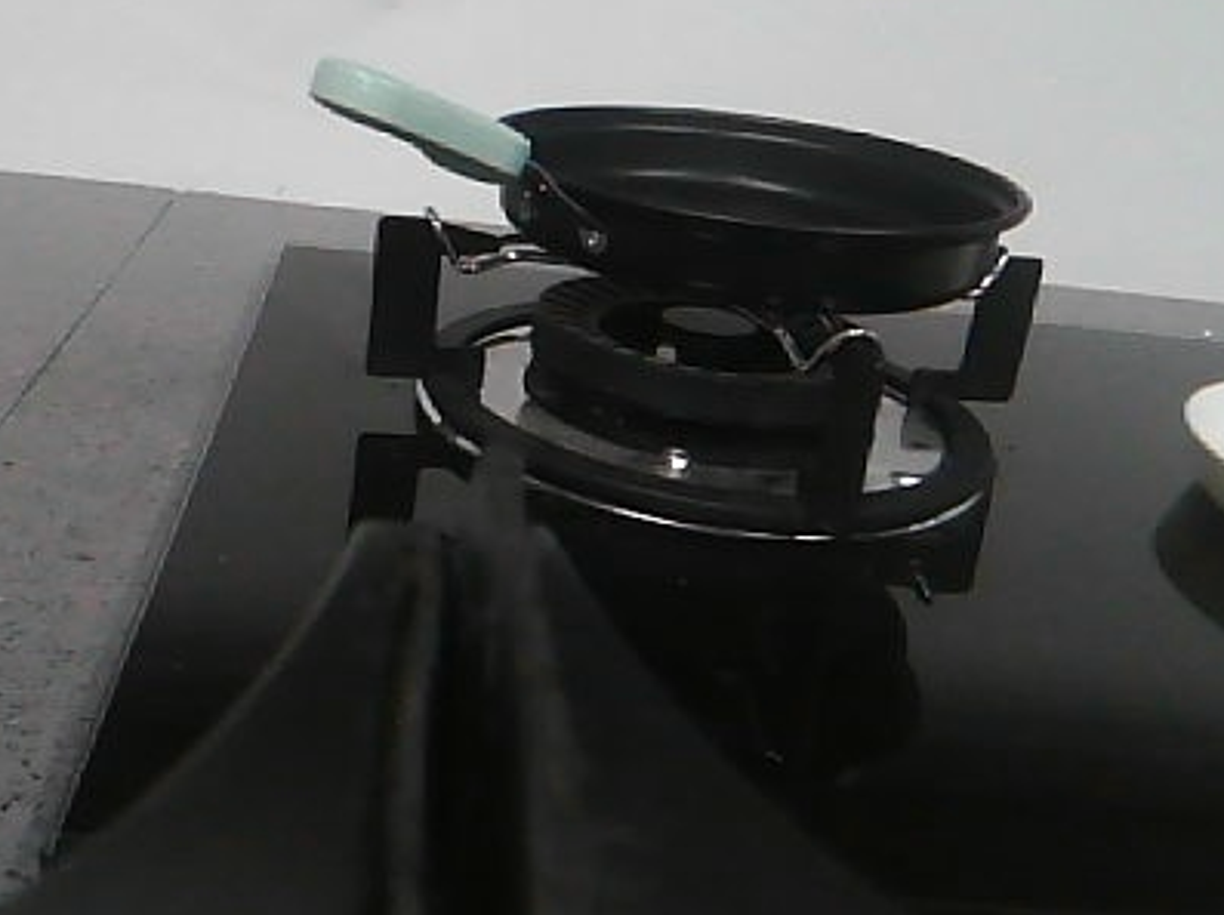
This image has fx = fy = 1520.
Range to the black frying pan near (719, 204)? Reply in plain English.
Close to 505 millimetres.

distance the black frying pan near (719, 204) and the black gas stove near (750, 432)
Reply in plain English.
About 104 millimetres, straight-line.

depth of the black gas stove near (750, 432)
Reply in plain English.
Maybe 427 millimetres.

